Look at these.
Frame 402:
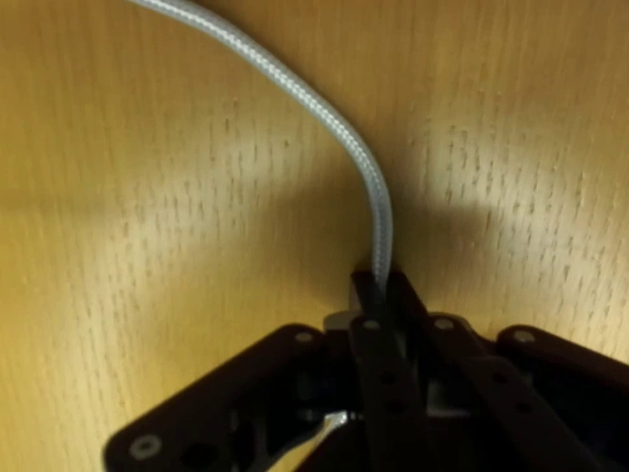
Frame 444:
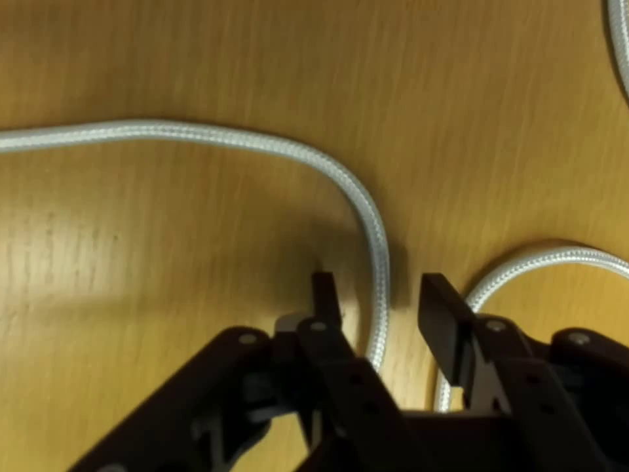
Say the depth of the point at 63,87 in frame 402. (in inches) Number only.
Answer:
6.0
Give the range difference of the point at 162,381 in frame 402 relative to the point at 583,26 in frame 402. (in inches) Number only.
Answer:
1.8
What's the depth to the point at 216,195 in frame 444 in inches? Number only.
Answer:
6.2
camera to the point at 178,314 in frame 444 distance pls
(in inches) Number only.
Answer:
6.3
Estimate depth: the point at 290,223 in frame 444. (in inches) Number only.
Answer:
6.5
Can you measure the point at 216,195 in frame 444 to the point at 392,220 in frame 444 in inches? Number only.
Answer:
2.5
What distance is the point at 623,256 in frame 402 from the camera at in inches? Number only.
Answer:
6.5
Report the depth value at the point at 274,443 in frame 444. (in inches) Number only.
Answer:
7.0
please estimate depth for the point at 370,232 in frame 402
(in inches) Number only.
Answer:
6.5
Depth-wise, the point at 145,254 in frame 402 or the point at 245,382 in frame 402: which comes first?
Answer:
point at 245,382 in frame 402
